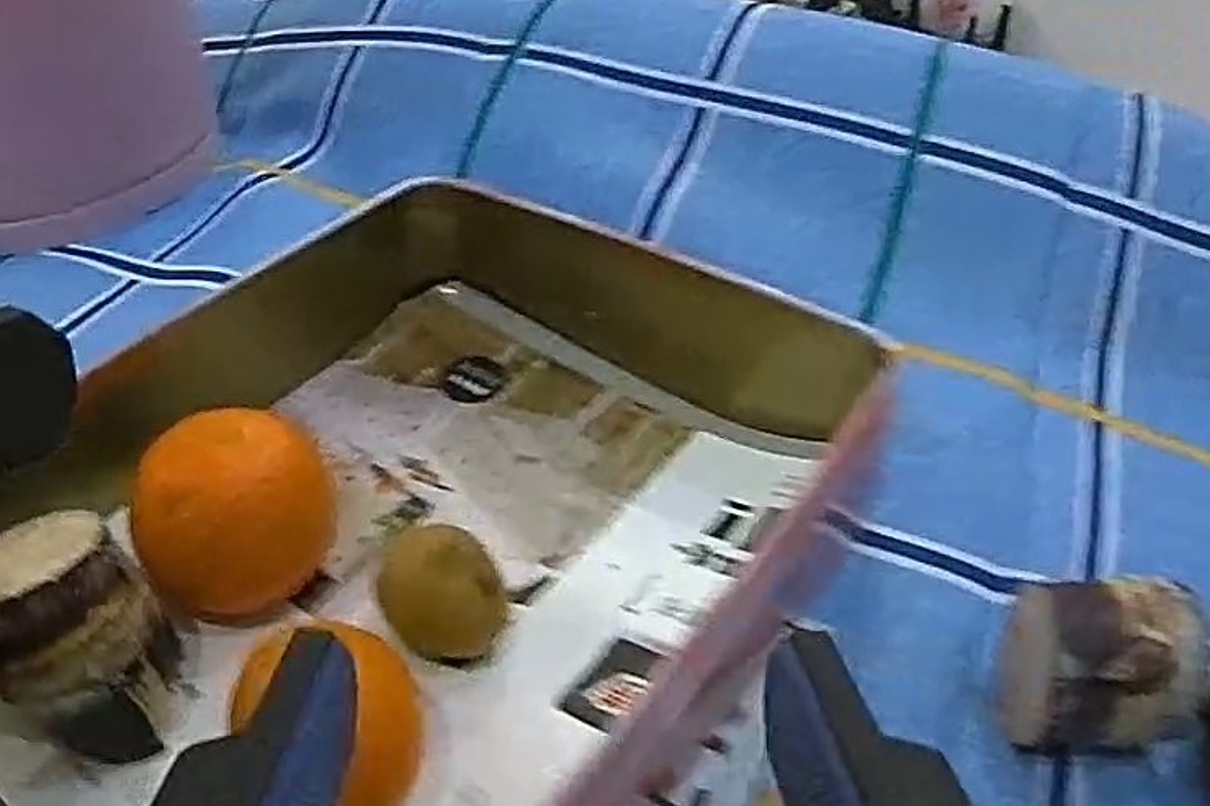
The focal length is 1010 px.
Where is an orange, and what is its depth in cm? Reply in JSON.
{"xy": [229, 507], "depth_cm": 20.1}
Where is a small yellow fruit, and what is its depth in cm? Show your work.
Pixel: (439, 581)
Opposite edges: (443, 525), (443, 661)
Span in pixels = 661 - 525 = 136 px
True span ≈ 2.8 cm
Distance from the camera = focal length × true span / span in pixels = 1010 × 2.8 / 136 = 20.8 cm
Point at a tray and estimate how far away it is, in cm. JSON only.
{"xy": [592, 780], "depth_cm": 14.2}
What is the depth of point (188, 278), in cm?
32.1
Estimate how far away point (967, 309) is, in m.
0.302
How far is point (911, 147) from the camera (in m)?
0.322
